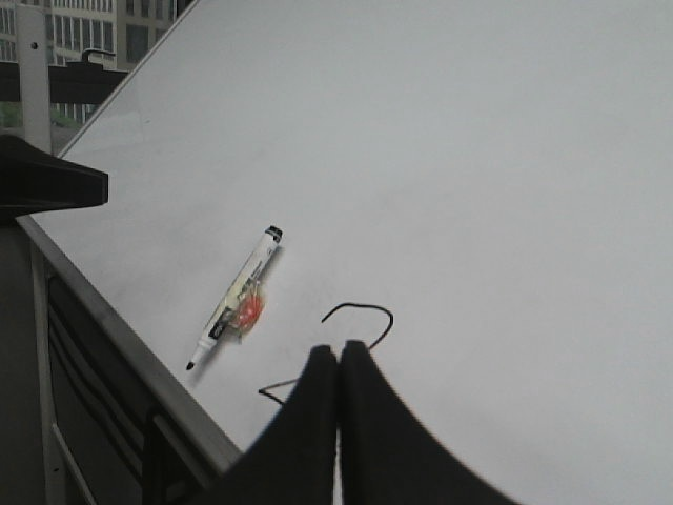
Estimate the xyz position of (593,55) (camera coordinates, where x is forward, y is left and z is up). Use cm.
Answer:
(40.4, -19.7, 14.5)

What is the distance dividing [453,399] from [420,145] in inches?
8.61

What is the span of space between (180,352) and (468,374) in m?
0.26

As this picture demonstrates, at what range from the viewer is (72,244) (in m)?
0.64

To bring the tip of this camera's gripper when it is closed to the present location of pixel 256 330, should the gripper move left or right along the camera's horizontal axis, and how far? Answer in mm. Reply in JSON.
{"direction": "left", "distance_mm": 70}

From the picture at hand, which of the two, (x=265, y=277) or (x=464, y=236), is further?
(x=265, y=277)

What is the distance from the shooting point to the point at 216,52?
0.72m

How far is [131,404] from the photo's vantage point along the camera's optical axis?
0.60 metres

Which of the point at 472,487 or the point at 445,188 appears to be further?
the point at 445,188

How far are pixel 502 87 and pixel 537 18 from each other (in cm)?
8.0

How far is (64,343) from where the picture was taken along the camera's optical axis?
0.76 m

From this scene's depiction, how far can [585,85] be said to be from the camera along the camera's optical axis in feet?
1.29

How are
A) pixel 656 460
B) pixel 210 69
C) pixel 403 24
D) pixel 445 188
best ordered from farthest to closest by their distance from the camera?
pixel 210 69
pixel 403 24
pixel 445 188
pixel 656 460

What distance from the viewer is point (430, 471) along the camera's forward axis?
6.7 cm

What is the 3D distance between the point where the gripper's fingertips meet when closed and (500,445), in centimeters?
21.1

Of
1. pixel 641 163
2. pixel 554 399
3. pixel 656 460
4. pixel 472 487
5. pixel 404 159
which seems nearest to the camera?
pixel 472 487

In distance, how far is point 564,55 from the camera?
41.9 centimetres

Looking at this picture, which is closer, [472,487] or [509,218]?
[472,487]

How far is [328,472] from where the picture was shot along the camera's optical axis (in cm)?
6.7

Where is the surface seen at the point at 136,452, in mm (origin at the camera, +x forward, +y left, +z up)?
(604, 238, -246)

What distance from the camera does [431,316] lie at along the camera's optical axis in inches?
13.88

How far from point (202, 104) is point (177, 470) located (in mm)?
432

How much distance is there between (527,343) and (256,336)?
0.21 meters

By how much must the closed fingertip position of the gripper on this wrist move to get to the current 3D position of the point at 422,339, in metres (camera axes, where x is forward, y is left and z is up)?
(0.229, -0.054, -0.034)

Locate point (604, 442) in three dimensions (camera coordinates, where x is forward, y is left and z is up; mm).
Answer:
(268, -136, -103)

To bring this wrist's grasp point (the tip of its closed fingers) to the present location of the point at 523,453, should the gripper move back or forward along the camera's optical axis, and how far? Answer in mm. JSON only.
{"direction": "forward", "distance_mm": 166}

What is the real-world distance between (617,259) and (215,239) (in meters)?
0.35
